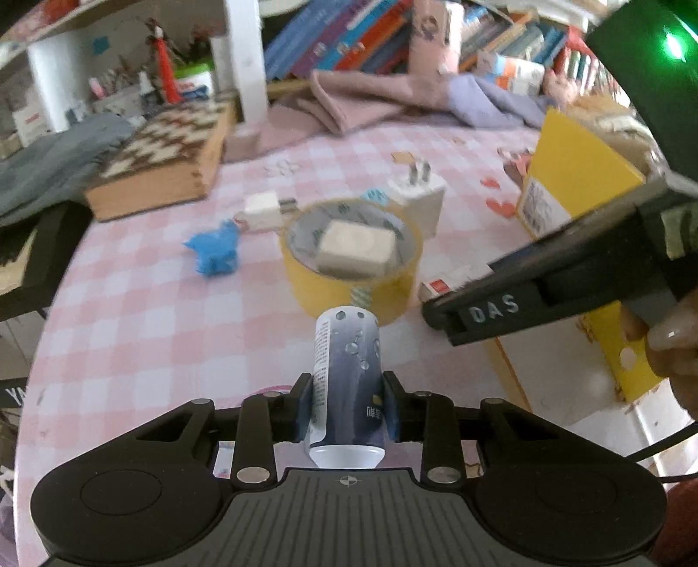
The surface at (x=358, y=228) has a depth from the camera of 0.192 m.
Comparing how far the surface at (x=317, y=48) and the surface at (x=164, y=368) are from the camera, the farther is the surface at (x=317, y=48).
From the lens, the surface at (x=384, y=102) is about 0.406 m away.
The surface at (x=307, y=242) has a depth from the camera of 0.198 m.
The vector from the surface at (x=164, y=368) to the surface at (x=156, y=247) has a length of 0.131 m.
